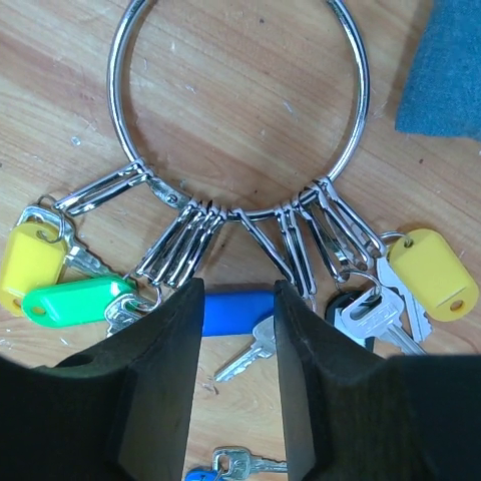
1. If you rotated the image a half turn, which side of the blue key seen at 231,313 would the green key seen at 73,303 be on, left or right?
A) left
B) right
B
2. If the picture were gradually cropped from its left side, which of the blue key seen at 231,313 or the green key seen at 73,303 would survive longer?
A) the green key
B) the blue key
B
